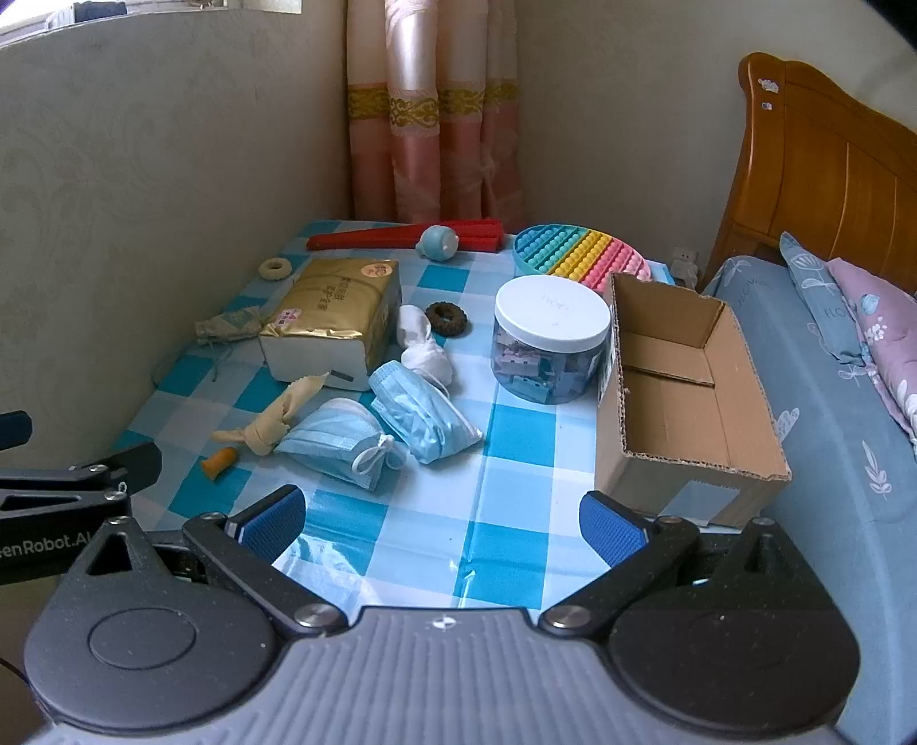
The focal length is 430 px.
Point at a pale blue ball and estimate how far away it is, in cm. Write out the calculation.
Position in the image: (439, 244)
Endpoints: (431, 260), (444, 226)
Size in the image = √((444 − 431)² + (260 − 226)²) = 36 px
Actual size ≈ 4.5 cm
Depth = focal length × actual size ÷ size in the image = 430 × 4.5 ÷ 36 = 53.8 cm
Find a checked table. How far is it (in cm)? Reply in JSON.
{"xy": [505, 551], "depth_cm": 25.7}
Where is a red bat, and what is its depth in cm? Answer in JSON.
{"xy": [402, 235], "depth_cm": 54.8}
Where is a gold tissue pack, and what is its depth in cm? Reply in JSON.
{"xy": [339, 316], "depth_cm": 33.4}
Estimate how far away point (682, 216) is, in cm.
105.8
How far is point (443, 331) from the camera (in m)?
0.410
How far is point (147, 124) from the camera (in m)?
0.254
